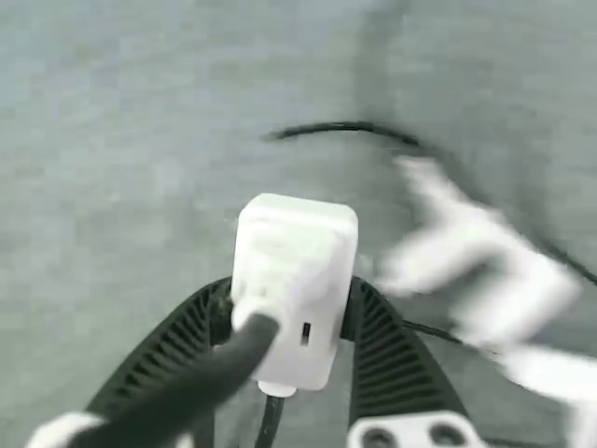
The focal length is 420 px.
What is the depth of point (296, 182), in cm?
22.7
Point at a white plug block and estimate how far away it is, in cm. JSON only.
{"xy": [295, 252], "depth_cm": 11.5}
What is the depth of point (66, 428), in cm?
6.9
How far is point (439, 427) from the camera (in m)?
0.07
